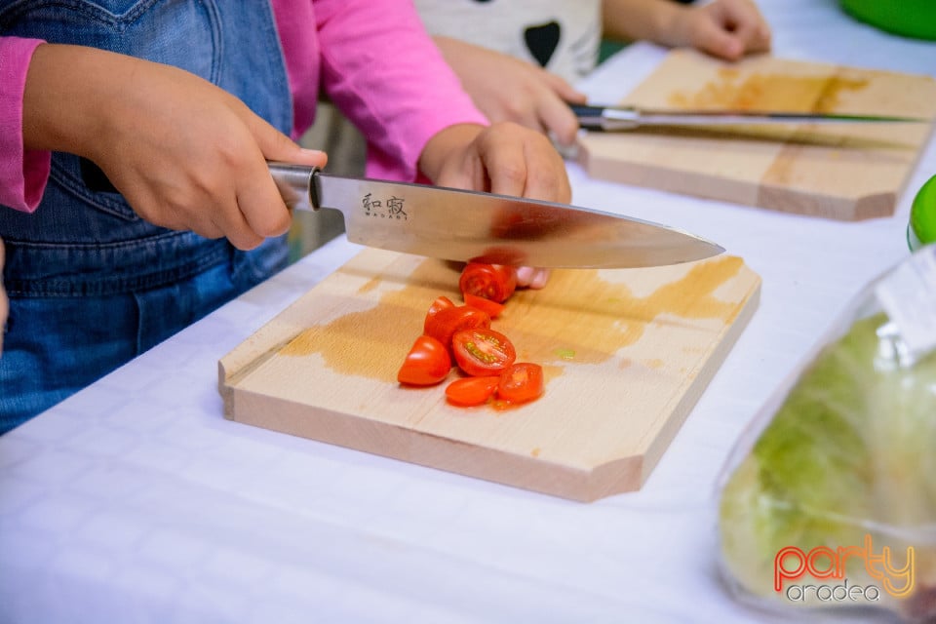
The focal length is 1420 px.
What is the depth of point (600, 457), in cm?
66.6
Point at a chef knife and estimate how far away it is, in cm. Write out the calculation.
Pixel: (484, 225)
Edge pixels: (281, 194), (718, 253)
Size in pixels = √((718 − 281)² + (253 − 194)²) = 441 px
Physical size ≈ 23.9 cm
Distance from the camera = focal length × physical size ÷ size in pixels = 1420 × 23.9 ÷ 441 = 77.0 cm
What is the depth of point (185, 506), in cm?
66.6
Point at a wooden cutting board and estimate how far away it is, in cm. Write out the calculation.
Pixel: (554, 327)
Edge pixels: (222, 381), (725, 354)
Size in pixels = √((725 − 222)² + (381 − 354)²) = 504 px
Physical size ≈ 26.0 cm
Distance from the camera = focal length × physical size ÷ size in pixels = 1420 × 26.0 ÷ 504 = 73.3 cm
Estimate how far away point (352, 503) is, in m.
0.671
